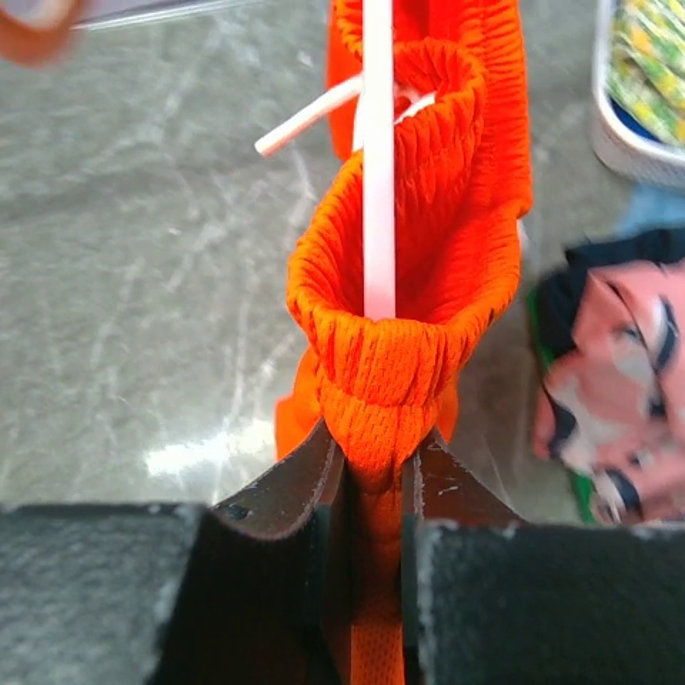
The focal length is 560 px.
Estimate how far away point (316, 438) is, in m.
0.11
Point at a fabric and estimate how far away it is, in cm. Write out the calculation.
Position in the image: (380, 378)
Endpoints: (287, 300), (471, 353)
Size in the image = sqrt((471 - 287)^2 + (353 - 300)^2) = 191 px
Real size: about 3.8 cm
Depth = focal length * real size / size in the image = 560 * 3.8 / 191 = 11.1 cm
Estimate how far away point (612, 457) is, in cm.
49.3
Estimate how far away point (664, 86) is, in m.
0.57
